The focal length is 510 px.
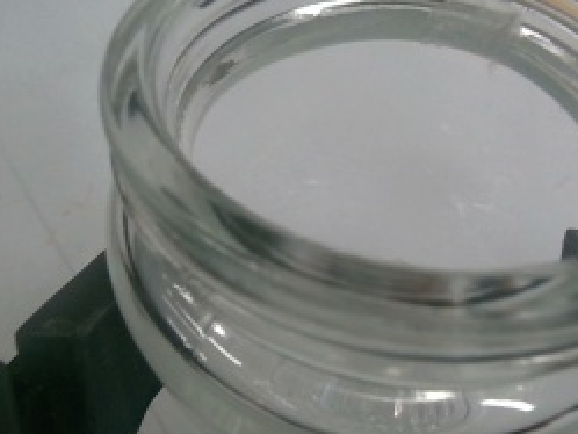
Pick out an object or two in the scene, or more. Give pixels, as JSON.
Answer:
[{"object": "clear round glass jar", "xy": [428, 214]}]

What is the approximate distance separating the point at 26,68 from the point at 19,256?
0.445 feet

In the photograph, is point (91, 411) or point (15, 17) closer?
point (91, 411)

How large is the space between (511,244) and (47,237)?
0.657ft

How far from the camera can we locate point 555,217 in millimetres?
220

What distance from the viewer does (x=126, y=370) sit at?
0.249ft

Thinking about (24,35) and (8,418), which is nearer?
(8,418)

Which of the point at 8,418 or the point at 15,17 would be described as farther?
the point at 15,17

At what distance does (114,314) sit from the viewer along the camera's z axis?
0.073 meters

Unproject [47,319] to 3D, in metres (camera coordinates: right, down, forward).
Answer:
(-0.031, 0.013, 0.068)

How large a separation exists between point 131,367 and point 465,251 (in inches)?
6.45

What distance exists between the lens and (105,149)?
0.258m

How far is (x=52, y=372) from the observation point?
6.6 cm

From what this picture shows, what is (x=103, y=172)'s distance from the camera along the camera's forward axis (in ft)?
0.813

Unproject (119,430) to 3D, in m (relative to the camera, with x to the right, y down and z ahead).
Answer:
(-0.024, 0.031, 0.074)

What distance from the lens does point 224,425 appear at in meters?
0.072

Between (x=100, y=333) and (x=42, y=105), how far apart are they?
0.249 metres

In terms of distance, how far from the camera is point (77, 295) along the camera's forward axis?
0.241ft
